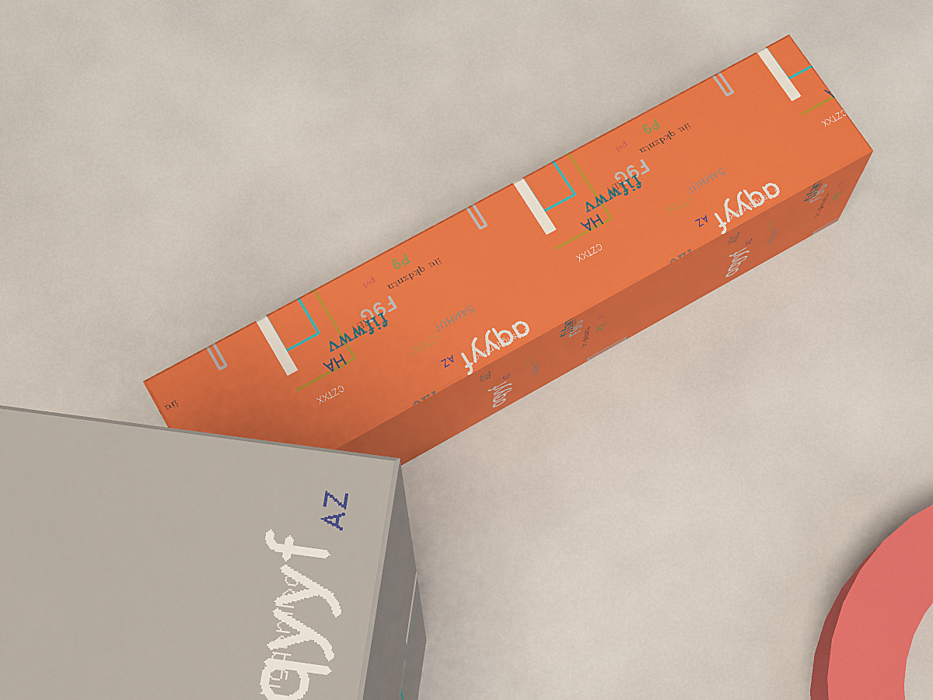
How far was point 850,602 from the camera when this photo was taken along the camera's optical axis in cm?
44.9

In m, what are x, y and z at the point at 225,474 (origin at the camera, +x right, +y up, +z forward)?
(-0.040, -0.021, 0.293)

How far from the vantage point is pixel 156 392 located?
1.450 ft

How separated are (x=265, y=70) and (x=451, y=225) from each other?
0.104 meters

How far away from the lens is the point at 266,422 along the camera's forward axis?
1.441 feet

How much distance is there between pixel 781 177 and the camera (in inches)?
18.14

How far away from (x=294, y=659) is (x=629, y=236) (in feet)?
0.664

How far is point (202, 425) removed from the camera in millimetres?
439

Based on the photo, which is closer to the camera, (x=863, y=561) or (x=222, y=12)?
(x=863, y=561)

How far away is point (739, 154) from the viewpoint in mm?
463

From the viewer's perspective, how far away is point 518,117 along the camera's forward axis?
521mm

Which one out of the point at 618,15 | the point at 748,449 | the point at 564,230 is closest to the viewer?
the point at 564,230

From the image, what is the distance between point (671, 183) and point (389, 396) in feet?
0.309

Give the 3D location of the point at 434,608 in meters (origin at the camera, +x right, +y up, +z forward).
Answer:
(-0.009, -0.070, 0.473)

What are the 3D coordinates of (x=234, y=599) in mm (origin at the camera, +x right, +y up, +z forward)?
(-38, -41, 286)

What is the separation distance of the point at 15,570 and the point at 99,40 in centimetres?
27.7

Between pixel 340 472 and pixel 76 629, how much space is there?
1.97 inches

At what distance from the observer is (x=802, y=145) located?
0.464m

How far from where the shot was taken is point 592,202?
18.06 inches

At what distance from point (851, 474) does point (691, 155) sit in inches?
3.98

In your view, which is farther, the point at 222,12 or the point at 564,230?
the point at 222,12

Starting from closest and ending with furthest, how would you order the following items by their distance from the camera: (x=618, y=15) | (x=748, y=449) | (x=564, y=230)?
(x=564, y=230) < (x=748, y=449) < (x=618, y=15)
